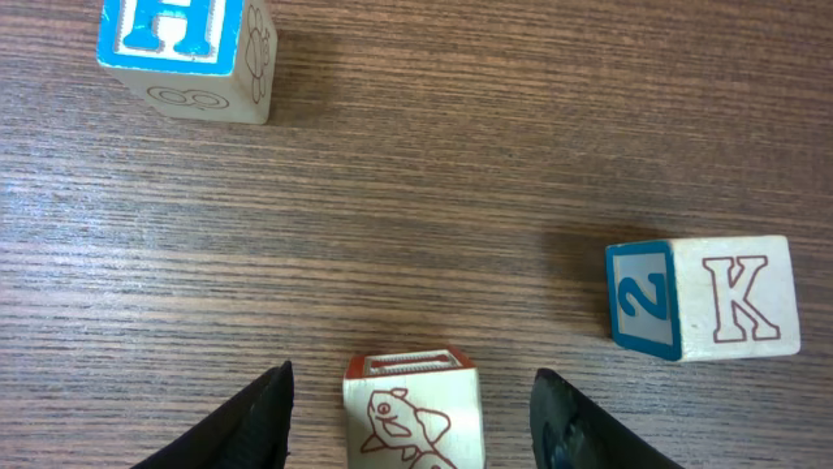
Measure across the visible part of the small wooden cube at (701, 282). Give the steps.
True span ≈ 2.8 cm
Opposite edges: (699, 239), (706, 359)
Span in the image = √((706 - 699)² + (359 - 239)²) = 120 px
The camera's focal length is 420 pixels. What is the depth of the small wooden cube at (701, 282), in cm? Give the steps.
Depth = focal length × true span / span in the image = 420 × 2.8 / 120 = 9.8 cm
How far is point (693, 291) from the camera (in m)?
0.10
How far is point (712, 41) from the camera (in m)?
0.14
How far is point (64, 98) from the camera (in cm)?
12.0
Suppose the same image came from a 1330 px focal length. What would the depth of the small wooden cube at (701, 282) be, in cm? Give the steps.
Depth = focal length × true span / span in the image = 1330 × 2.8 / 120 = 31.0 cm
